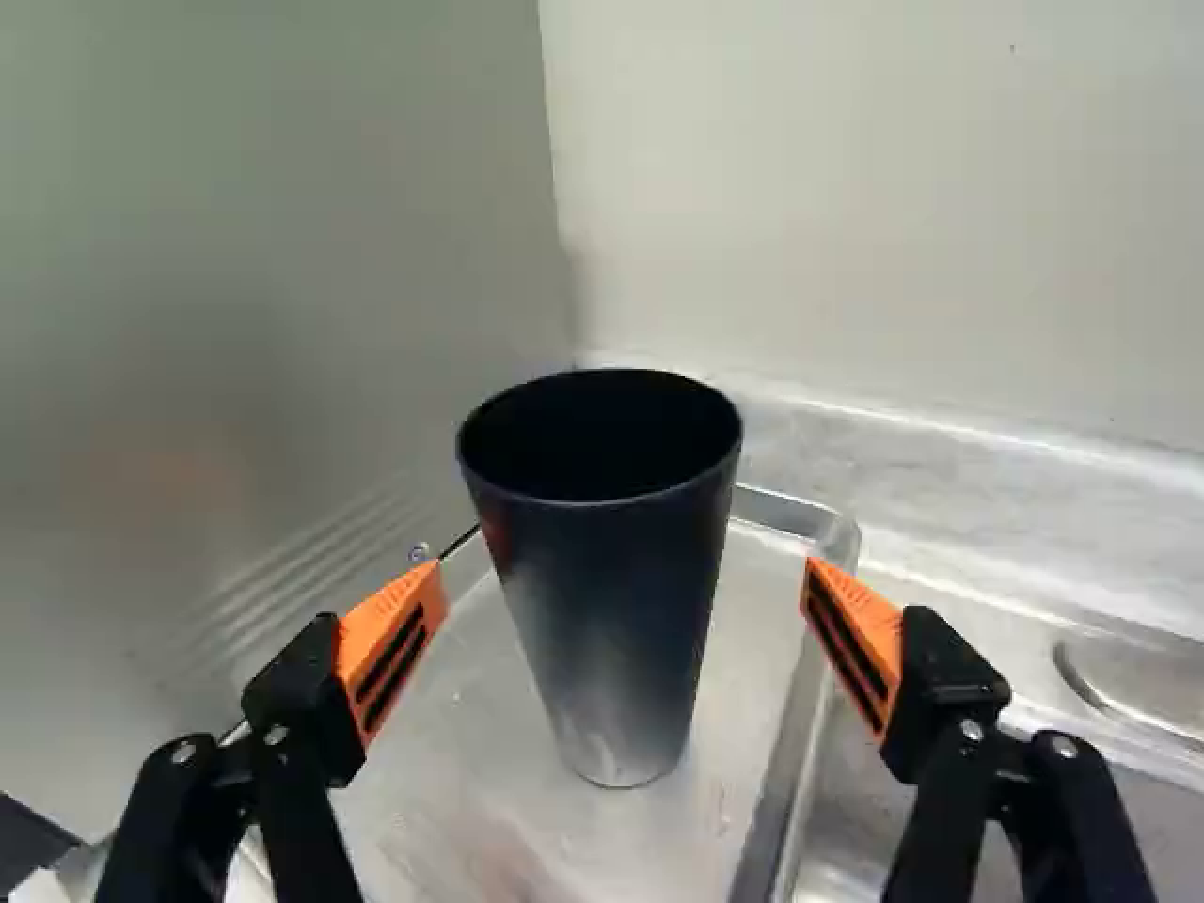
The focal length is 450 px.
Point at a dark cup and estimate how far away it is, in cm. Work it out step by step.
Pixel: (599, 471)
Endpoints: (576, 372), (692, 714)
Apparent span = √((692 - 576)² + (714 - 372)²) = 361 px
Physical span ≈ 14.8 cm
Distance from the camera = focal length × physical span / apparent span = 450 × 14.8 / 361 = 18.4 cm
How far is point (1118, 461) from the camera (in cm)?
26.0
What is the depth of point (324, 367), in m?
0.20
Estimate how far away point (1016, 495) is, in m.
0.29
